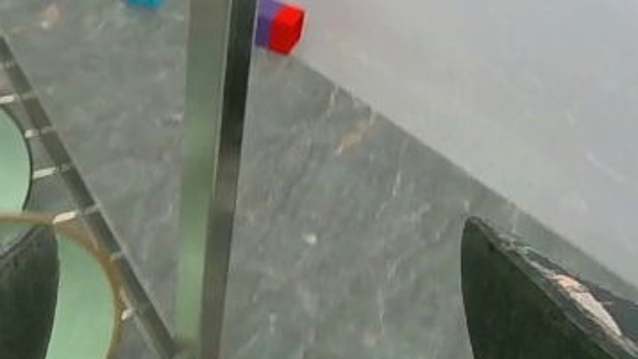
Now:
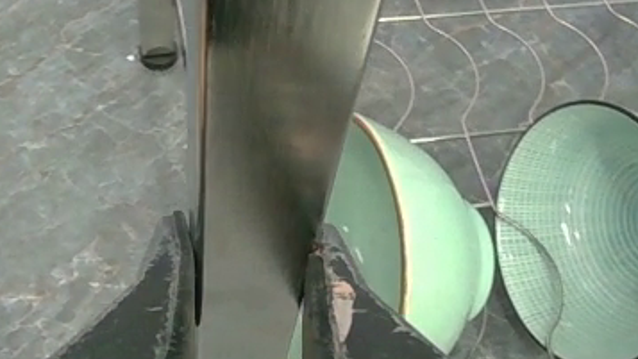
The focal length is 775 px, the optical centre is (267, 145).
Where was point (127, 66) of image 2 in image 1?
out of view
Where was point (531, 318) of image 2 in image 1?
out of view
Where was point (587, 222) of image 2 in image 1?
out of view
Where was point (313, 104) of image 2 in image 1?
moved
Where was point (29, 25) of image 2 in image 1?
out of view
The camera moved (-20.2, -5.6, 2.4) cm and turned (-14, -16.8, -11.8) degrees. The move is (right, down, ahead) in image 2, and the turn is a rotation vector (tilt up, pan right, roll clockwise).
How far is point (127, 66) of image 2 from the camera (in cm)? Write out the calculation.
Same point in image 1: out of view, so can't triangulate
Depth by eye ≈ 47.0 cm
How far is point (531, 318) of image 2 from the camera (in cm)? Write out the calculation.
Same point in image 1: out of view, so can't triangulate
Depth by eye ≈ 37.5 cm
